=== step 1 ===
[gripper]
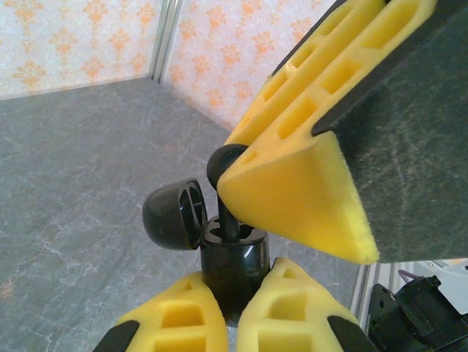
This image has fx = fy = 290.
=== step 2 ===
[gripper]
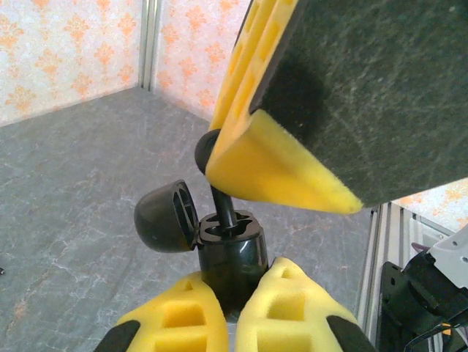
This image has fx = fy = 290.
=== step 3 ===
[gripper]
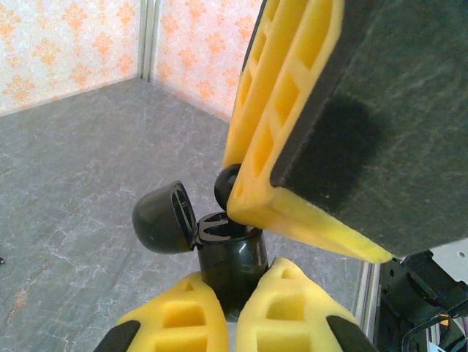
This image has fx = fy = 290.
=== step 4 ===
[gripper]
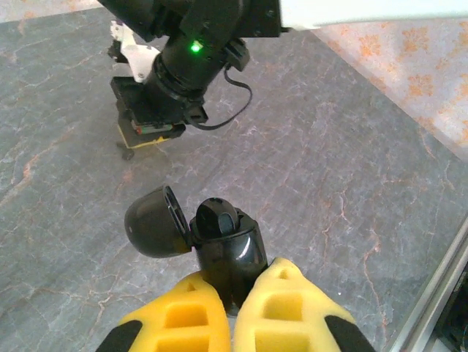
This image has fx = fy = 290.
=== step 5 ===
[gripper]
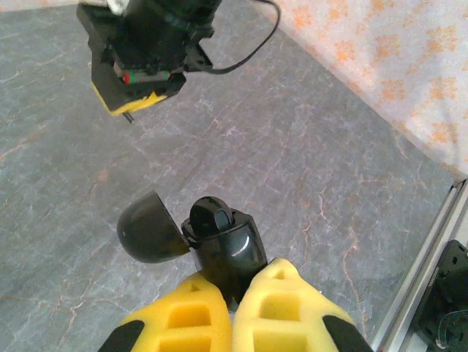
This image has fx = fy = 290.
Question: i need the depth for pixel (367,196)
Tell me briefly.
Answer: I'd estimate 48.2 centimetres.

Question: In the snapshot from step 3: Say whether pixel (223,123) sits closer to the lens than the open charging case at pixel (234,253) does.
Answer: no

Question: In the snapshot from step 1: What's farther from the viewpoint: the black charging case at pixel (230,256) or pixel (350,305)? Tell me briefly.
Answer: I'd go with pixel (350,305).

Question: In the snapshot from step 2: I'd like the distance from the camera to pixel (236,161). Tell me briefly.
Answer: Maybe 6.6 centimetres.

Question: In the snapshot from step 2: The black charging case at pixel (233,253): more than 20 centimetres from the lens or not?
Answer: no

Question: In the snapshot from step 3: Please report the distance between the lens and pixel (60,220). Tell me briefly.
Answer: About 41.0 centimetres from the camera.

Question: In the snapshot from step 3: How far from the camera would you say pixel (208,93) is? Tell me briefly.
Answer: Somewhere near 80.1 centimetres.

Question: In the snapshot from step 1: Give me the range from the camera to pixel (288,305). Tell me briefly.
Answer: It's about 7.1 centimetres away.

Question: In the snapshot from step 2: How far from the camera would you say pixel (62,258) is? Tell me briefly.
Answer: About 37.9 centimetres.

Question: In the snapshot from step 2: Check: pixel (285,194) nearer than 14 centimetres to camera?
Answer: yes

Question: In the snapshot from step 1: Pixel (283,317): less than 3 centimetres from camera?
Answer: no

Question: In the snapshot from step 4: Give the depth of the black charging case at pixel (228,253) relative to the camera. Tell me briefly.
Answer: The depth is 7.9 centimetres.

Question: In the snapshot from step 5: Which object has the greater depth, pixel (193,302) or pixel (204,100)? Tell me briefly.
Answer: Pixel (204,100) is further away.

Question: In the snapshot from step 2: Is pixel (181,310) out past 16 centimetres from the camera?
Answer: no

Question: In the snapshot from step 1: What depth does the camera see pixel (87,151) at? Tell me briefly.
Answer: The depth is 51.2 centimetres.

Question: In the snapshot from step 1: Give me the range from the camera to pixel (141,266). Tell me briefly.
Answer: 38.9 centimetres from the camera.

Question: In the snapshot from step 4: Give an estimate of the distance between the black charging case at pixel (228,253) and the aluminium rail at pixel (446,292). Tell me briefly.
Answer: 46.8 centimetres

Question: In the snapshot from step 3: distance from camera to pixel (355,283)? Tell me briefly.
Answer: The depth is 46.2 centimetres.

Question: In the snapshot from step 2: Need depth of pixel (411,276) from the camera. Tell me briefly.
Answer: The depth is 37.2 centimetres.

